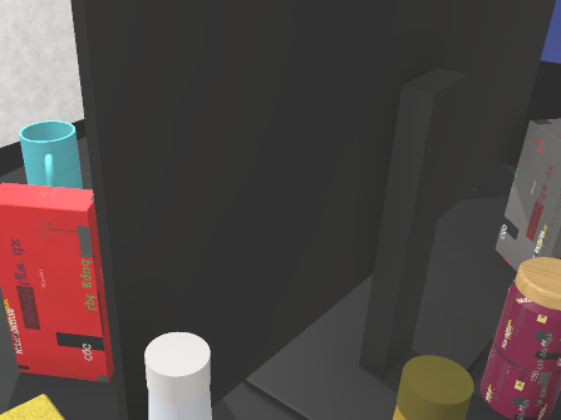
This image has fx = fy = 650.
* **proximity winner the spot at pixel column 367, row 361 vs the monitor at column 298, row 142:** monitor at column 298, row 142
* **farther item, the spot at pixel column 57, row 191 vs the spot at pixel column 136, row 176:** spot at pixel column 57, row 191
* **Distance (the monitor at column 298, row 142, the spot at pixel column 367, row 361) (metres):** 0.284
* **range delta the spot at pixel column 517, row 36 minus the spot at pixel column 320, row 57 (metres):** 0.266
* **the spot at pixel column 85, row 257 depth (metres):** 0.512
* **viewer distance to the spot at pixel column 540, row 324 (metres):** 0.519
